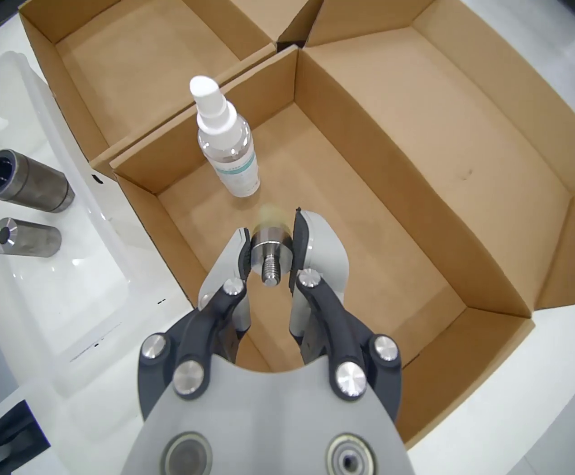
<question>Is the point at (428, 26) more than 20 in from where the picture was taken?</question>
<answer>no</answer>
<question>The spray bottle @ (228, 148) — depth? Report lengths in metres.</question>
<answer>0.146 m</answer>
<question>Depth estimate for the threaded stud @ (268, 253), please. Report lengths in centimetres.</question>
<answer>11.3 cm</answer>
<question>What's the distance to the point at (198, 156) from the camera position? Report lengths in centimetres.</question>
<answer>23.2 cm</answer>
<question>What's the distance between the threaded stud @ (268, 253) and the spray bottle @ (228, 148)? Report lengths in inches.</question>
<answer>3.3 in</answer>
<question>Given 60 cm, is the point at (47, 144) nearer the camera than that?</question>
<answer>yes</answer>
